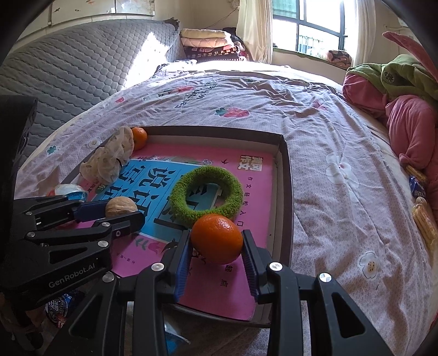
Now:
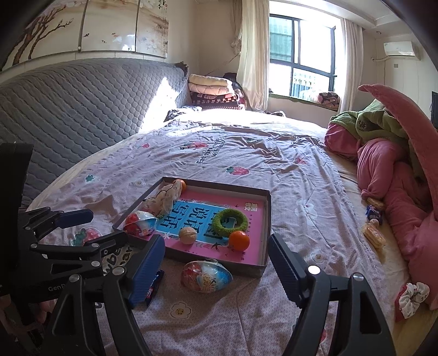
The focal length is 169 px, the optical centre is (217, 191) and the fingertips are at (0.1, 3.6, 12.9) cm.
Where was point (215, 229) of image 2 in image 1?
[173, 210]
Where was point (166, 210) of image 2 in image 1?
[105, 178]
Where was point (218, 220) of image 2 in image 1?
[180, 191]
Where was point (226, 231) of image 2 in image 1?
[190, 216]
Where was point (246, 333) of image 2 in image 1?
out of view
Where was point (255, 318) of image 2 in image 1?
out of view
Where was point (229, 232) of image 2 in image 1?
[196, 218]
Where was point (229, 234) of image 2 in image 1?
[196, 223]
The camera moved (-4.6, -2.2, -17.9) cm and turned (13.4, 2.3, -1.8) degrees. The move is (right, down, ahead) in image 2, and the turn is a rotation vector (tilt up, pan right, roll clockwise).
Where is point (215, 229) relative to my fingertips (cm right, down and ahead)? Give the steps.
In image 1: (173, 210)
Lens distortion: small
With the camera's turn undone = (173, 210) rotated by (-13.4, -2.3, 1.8) degrees = (162, 251)
Shift in x = 162 − 215 = -53 px
Pixels from centre = 162 − 217 = -55 px
Depth = (focal length × move right − pixels from centre × move ahead) / shift = (169 × (-4.6) − (-55) × (-17.9)) / (-53) = (-777.4 − 984.5) / (-53) = -1761.9 / (-53) = 33.2 cm
Right of the camera ≈ -0.3 cm
Down from the camera ≈ 7.6 cm
From the fingertips = (right, down, depth) − fingertips = (-0.3, 7.6, 33.2) − (0.1, 3.6, 12.9) = (-0.4, 4.0, 20.3) cm
Between the fingers? no
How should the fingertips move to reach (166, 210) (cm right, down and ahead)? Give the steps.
In image 1: (105, 178)
Lens distortion: too large to triangulate
Depth by eye ≈ 36.8 cm
Right of the camera ≈ -11.5 cm
Down from the camera ≈ 4.4 cm
From the fingertips = (right, down, depth) − fingertips = (-11.5, 4.4, 36.8) − (0.1, 3.6, 12.9) = (-11.6, 0.8, 23.9) cm
Between the fingers? no
